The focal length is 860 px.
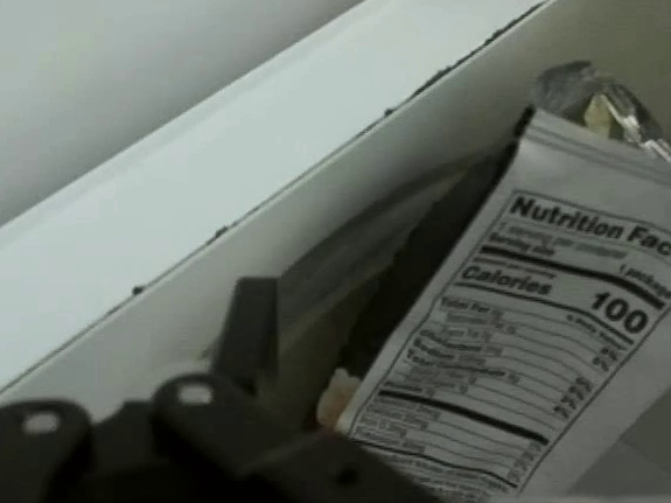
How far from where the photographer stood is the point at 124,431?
0.378 feet

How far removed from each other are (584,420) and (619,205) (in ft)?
0.223

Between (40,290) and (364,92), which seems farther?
(364,92)

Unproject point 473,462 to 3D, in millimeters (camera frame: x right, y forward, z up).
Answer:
(37, 233, -57)

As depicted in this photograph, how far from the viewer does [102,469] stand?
11.1 centimetres

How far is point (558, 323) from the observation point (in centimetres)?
20.5

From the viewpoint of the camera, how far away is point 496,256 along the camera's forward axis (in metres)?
0.192

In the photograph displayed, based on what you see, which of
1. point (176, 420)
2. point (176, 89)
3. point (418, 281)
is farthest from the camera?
point (176, 89)

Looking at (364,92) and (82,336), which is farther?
(364,92)

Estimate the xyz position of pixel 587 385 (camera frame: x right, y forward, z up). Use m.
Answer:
(0.064, 0.218, -0.034)

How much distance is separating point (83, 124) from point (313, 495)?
0.152 meters

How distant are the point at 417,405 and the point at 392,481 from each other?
13.2 cm

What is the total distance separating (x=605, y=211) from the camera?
0.606 ft

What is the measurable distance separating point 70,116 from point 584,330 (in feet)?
0.446

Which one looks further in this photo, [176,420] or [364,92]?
[364,92]

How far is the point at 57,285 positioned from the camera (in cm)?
18.0

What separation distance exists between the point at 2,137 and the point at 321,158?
75 millimetres

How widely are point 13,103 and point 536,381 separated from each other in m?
0.143

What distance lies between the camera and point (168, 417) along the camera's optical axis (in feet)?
0.363

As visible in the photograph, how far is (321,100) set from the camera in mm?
211

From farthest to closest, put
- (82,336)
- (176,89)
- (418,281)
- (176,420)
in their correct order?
(176,89), (418,281), (82,336), (176,420)

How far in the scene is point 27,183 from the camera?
0.213 m

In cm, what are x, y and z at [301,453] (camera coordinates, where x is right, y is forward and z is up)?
(-0.4, 9.5, -2.2)
